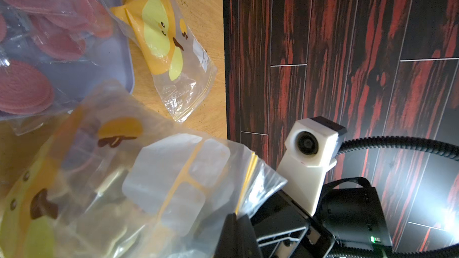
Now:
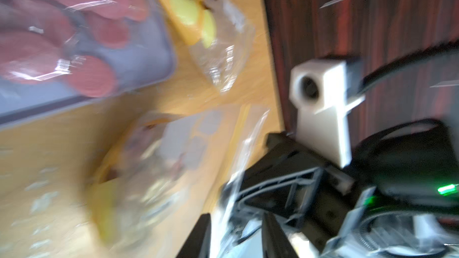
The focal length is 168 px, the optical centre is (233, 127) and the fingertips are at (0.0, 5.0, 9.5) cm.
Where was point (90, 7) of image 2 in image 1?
[43, 13]
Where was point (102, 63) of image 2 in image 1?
[37, 74]
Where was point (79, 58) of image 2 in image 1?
[6, 64]
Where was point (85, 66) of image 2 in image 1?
[12, 75]
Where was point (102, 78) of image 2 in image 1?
[30, 92]
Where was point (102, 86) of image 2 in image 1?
[27, 102]
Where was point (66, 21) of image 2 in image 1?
[0, 20]
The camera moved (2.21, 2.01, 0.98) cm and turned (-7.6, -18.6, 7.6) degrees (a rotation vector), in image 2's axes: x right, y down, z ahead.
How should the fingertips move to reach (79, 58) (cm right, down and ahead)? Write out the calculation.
Same point in image 1: (6, 64)
Lens distortion: small
With the camera's turn undone = (6, 64) rotated by (7.6, 18.6, -7.6) degrees = (105, 80)
Shift in x = 105 - 79 = 26 px
Pixels from centre = 105 - 233 = -128 px
Depth = (focal length · move right - pixels from centre · move ahead) / shift = (168 · 2.21 - (-128) · 0.98) / 26 = (371.28 - (-125.44)) / 26 = 496.72 / 26 = 19.1 cm
Right of the camera ≈ -17.7 cm
Down from the camera ≈ -7.4 cm
Offset = (right, down, depth) - fingertips = (-17.7, -7.4, 19.1) - (0.0, 5.0, 9.5) = (-17.7, -12.4, 9.6) cm
Would closing now pinch that exact spot? no
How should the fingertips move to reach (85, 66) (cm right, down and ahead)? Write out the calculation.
Same point in image 1: (12, 75)
Lens distortion: small
With the camera's turn undone = (12, 75) rotated by (7.6, 18.6, -7.6) degrees = (110, 88)
Shift in x = 110 - 85 = 25 px
Pixels from centre = 110 - 233 = -123 px
Depth = (focal length · move right - pixels from centre · move ahead) / shift = (168 · 2.21 - (-123) · 0.98) / 25 = (371.28 - (-120.54)) / 25 = 491.82 / 25 = 19.7 cm
Right of the camera ≈ -17.5 cm
Down from the camera ≈ -6.7 cm
Offset = (right, down, depth) - fingertips = (-17.5, -6.7, 19.7) - (0.0, 5.0, 9.5) = (-17.5, -11.7, 10.2) cm
Would closing now pinch that exact spot? no
